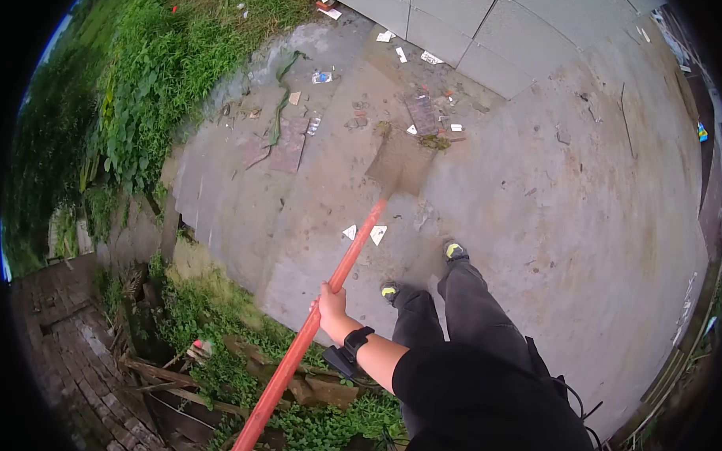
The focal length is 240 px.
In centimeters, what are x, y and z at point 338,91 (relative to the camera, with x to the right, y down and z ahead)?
(-11.5, -64.0, 103.6)

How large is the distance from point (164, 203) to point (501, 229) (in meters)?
3.845

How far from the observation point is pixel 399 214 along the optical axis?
3.547 feet

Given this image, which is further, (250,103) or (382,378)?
(250,103)

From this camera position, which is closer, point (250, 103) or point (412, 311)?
point (412, 311)

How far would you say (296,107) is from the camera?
119.3 cm

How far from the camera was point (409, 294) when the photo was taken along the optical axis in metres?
0.992

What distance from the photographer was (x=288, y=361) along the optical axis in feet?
1.319

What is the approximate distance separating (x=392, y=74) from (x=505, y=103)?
1.901 ft

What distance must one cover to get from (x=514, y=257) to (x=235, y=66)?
6.852ft

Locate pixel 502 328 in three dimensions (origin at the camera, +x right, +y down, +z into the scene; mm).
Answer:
(310, 228, 433)

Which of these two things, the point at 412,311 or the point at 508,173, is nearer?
the point at 412,311

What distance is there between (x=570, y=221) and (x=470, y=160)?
2.281 feet

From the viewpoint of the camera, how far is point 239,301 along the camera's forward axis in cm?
244.1

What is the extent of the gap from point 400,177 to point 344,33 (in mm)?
929

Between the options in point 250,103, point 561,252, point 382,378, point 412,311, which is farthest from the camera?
point 250,103

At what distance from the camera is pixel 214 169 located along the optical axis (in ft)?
5.255

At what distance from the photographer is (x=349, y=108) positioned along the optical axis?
102.9 centimetres

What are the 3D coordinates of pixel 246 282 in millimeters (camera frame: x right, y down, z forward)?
(-736, 362, 1398)

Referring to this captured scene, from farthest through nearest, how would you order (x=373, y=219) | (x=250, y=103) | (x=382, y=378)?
(x=250, y=103) → (x=373, y=219) → (x=382, y=378)

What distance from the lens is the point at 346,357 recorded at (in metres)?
0.396

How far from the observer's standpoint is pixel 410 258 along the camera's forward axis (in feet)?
3.577

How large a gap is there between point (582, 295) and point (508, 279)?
2.150 feet
